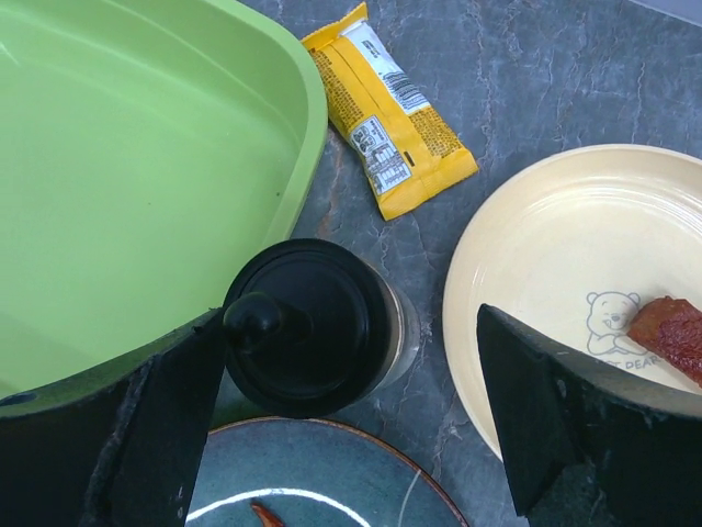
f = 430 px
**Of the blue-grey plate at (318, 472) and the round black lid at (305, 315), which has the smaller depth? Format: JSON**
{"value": "round black lid"}

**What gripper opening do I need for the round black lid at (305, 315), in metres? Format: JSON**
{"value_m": 0.04}

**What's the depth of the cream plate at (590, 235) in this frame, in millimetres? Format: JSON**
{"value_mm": 252}

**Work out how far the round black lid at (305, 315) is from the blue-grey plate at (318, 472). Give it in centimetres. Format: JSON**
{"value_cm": 15}

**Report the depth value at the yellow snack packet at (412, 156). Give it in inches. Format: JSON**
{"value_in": 10}

